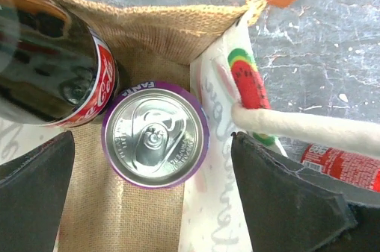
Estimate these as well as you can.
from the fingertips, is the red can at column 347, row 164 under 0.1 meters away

Nope.

